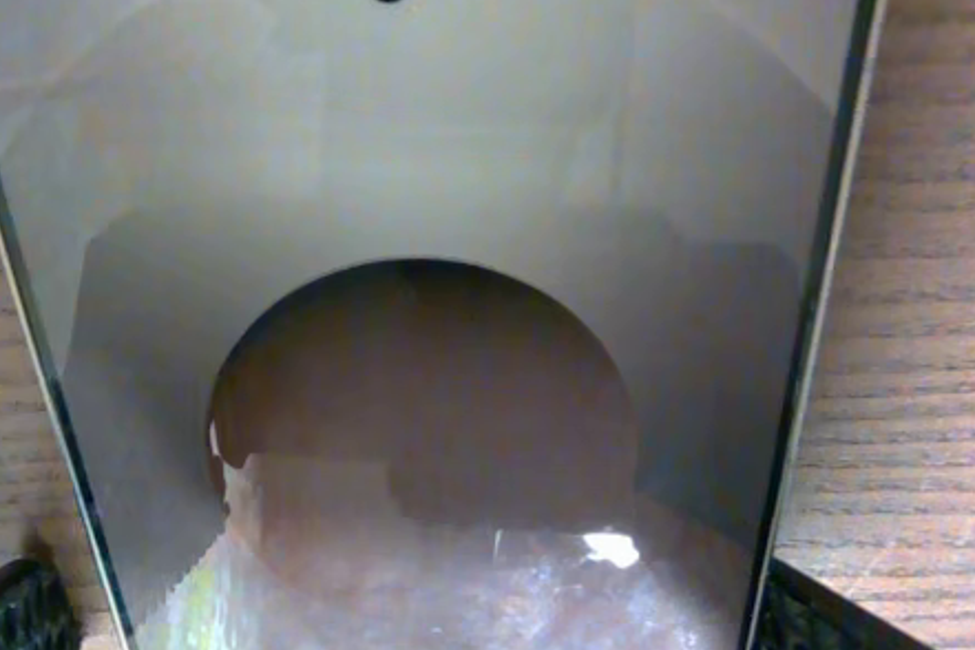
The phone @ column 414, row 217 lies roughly 5.4 centimeters from the fingertips.
